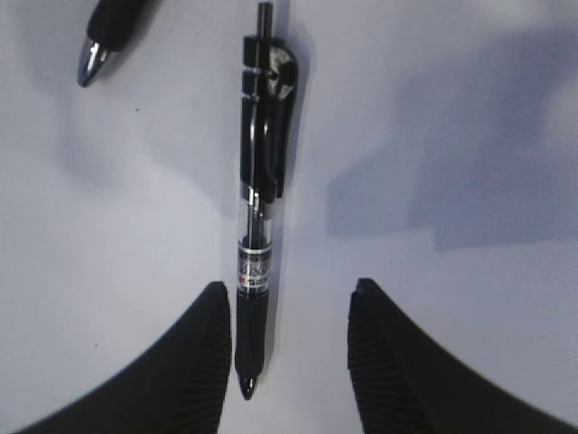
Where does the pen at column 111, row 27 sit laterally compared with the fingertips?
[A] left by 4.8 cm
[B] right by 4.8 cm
A
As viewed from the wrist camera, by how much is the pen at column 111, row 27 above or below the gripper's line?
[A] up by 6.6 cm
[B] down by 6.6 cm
A
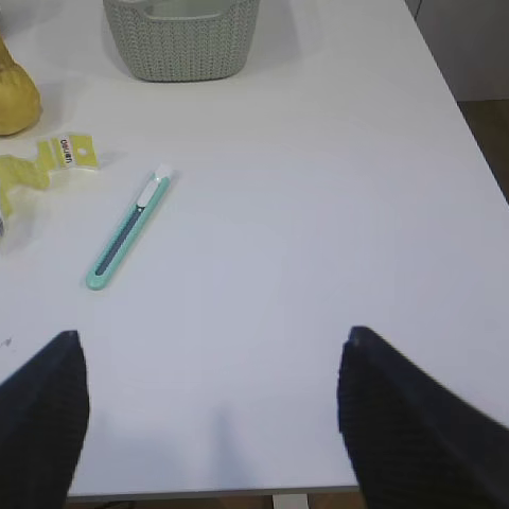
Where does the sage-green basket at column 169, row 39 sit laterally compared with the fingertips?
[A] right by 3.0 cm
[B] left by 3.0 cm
B
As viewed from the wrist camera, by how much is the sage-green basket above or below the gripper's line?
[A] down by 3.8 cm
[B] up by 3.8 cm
B
